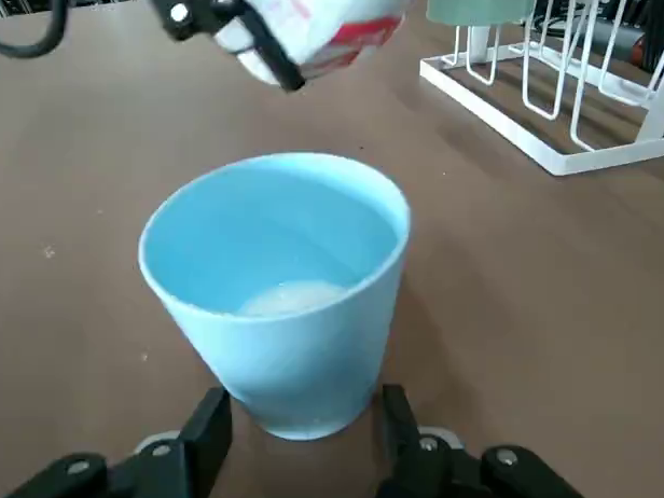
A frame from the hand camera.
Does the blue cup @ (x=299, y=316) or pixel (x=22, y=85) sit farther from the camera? Pixel (x=22, y=85)
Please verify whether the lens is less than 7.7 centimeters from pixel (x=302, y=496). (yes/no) No
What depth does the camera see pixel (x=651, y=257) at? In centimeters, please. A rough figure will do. 21 centimeters
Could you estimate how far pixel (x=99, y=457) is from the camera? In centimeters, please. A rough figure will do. 10 centimeters
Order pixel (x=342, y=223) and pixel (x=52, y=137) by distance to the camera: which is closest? Pixel (x=342, y=223)
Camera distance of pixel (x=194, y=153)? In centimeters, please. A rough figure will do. 34 centimeters
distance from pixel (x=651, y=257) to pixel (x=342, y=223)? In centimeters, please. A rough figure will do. 17 centimeters
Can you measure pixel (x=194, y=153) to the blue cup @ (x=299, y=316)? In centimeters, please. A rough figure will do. 29 centimeters
